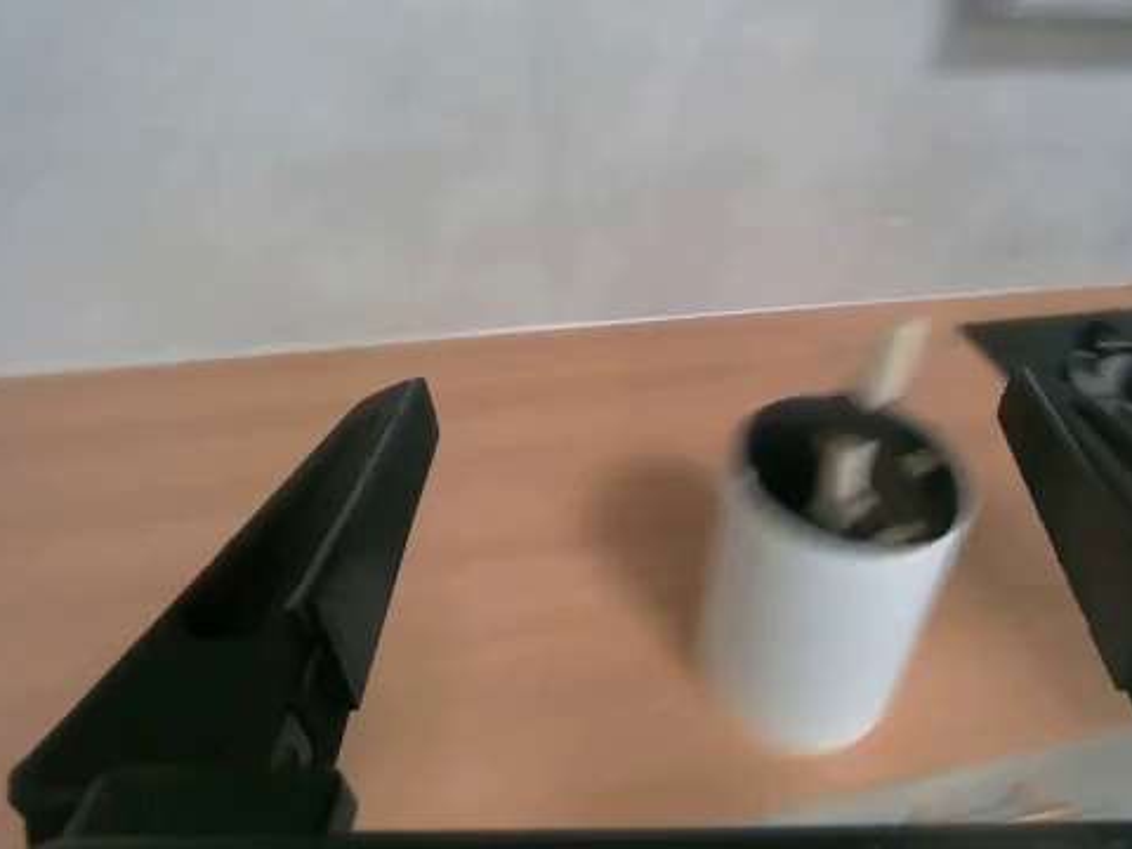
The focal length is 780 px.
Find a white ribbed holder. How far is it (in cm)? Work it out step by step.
Location: (821, 600)
Endpoints: (721, 527), (924, 620)
Apparent span = √((924 − 721)² + (620 − 527)²) = 223 px
Real span ≈ 13.1 cm
Depth = focal length × real span ÷ apparent span = 780 × 13.1 ÷ 223 = 45.8 cm
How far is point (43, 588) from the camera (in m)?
0.570
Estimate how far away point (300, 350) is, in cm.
83.4
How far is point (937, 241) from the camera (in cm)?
101.5
